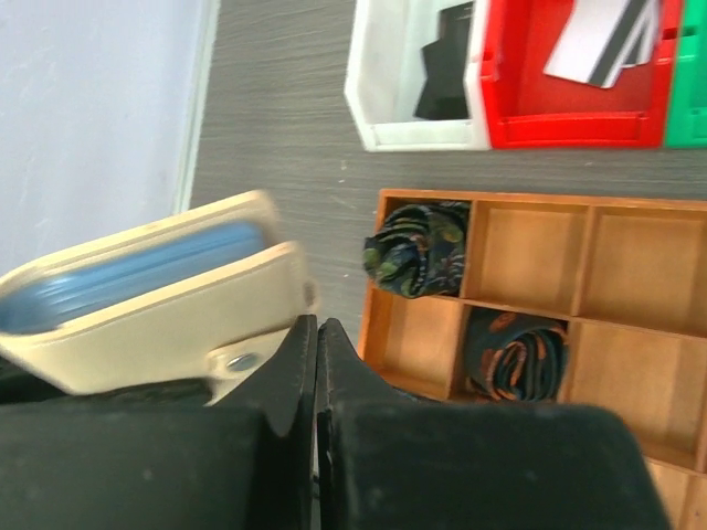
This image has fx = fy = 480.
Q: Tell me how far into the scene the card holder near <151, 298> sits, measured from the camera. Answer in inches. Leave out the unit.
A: 4.5
